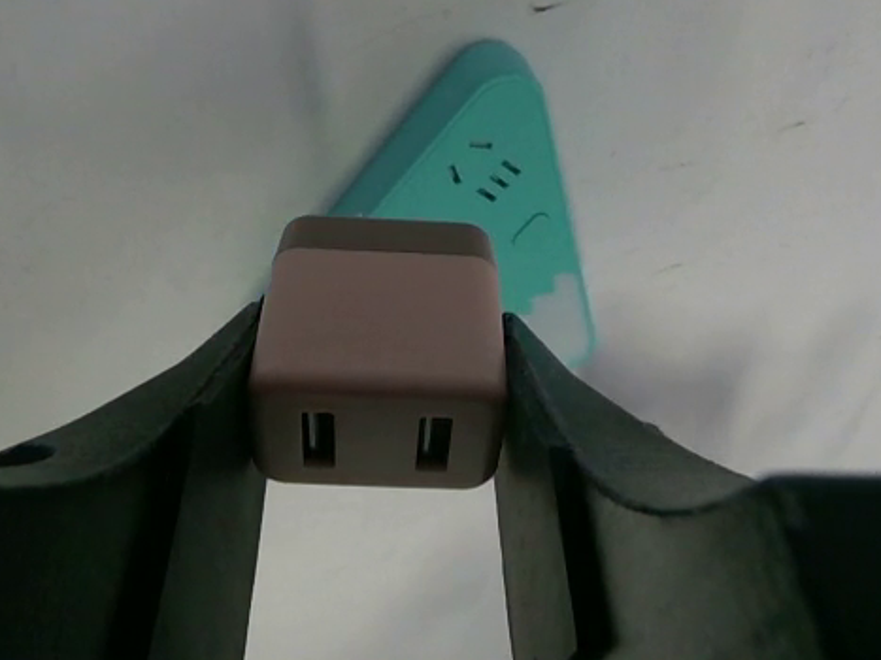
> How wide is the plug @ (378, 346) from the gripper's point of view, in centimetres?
~3.9 cm
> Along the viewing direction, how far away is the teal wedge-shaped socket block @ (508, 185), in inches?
~10.0 in
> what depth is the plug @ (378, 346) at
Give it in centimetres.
~11.5 cm
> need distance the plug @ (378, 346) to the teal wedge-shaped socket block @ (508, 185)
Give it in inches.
~5.9 in
